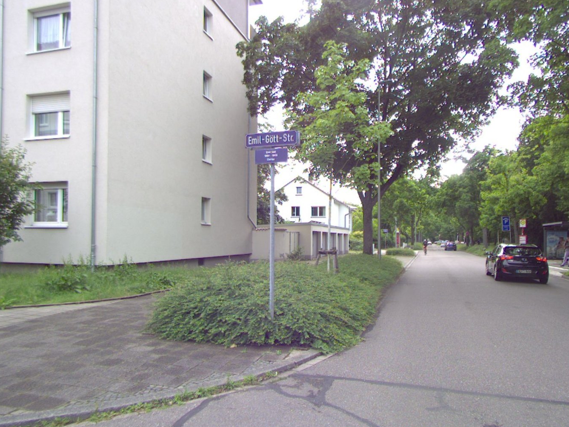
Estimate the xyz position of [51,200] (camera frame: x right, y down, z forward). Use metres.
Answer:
(-7.90, -0.42, 14.30)

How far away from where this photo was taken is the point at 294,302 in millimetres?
6320

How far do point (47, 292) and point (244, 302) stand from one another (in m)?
5.52

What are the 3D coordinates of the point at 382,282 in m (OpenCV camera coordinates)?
(3.19, 2.17, 13.48)

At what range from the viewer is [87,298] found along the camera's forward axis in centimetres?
917

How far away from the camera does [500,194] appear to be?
114 ft

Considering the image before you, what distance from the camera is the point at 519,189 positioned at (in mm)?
33129

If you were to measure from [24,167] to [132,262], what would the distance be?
505 centimetres

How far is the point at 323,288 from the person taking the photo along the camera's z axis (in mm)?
7818

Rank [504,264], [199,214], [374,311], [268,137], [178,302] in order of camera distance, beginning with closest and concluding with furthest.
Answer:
1. [268,137]
2. [178,302]
3. [374,311]
4. [504,264]
5. [199,214]

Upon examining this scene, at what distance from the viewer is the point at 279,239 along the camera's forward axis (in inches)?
998

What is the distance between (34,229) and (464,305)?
13.0 metres

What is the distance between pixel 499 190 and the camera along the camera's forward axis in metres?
38.3

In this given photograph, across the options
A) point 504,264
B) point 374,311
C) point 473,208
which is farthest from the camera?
point 473,208

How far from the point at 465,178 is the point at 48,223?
173 feet

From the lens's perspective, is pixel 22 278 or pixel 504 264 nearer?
pixel 22 278

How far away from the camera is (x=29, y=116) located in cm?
1414

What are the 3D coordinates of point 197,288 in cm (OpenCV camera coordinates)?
(-144, 120, 692)

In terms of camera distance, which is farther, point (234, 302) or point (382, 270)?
point (382, 270)

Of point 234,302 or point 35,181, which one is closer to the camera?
point 234,302

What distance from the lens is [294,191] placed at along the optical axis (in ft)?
185

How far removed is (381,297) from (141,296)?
240 inches

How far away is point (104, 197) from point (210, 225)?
23.1ft
